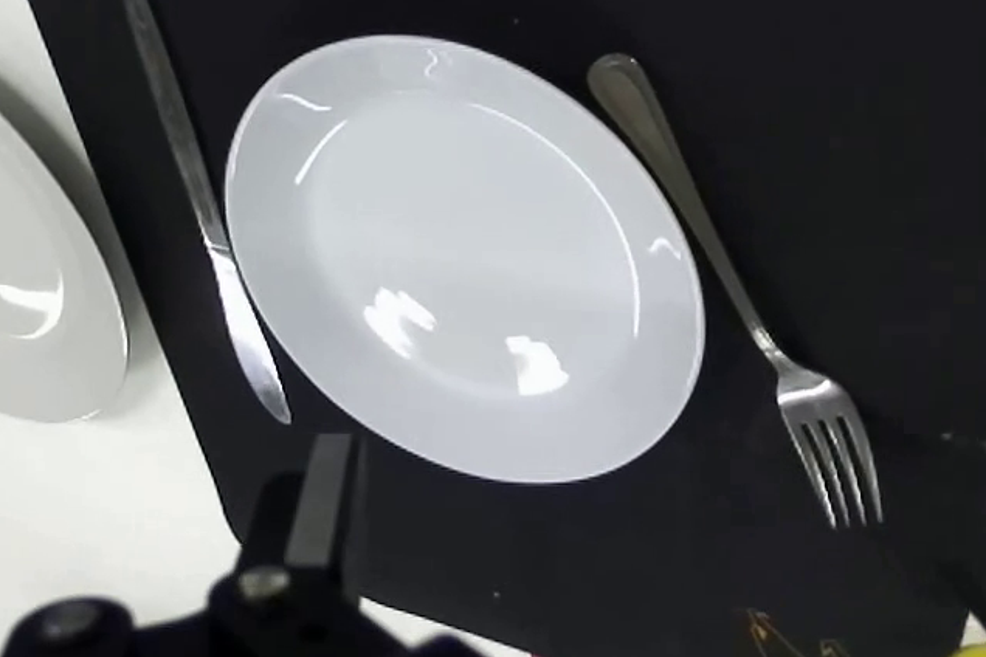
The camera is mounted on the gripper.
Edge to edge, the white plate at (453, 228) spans 19.0 centimeters.
